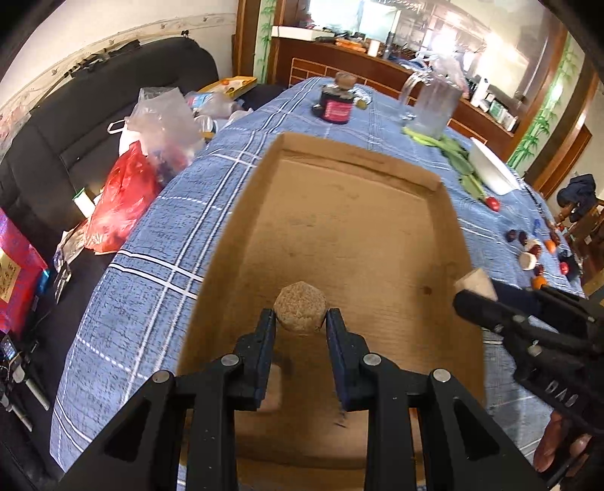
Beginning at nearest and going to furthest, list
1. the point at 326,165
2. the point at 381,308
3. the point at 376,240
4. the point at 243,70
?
the point at 381,308 < the point at 376,240 < the point at 326,165 < the point at 243,70

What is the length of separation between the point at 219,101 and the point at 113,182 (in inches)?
20.40

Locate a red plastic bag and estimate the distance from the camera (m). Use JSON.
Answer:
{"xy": [116, 211], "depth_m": 0.411}

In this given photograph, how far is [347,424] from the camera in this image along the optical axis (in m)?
0.123

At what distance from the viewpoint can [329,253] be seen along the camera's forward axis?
7.70 inches

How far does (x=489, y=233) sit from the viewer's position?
263 mm

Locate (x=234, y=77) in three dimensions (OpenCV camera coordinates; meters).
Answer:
(-0.352, -0.939, 0.933)

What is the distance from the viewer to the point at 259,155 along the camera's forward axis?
0.247 metres

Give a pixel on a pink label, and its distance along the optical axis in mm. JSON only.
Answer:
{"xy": [336, 106], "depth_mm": 316}

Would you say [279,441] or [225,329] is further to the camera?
[225,329]

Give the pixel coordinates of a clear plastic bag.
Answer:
(162, 121)

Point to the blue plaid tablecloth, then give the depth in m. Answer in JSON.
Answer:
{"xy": [151, 241], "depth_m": 0.166}

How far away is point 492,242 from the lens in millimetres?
252

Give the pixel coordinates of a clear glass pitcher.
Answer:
(434, 101)

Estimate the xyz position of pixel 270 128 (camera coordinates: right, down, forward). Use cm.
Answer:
(-4.3, -17.3, 28.4)

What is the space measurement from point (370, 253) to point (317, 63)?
1048 mm

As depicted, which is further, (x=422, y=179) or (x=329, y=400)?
(x=422, y=179)

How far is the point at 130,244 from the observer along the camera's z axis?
0.163 metres

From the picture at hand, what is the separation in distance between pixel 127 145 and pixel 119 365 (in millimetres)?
753

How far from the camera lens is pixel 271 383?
0.133 m

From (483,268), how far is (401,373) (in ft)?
0.823

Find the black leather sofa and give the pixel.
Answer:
(94, 124)

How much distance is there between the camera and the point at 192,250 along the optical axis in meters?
0.171
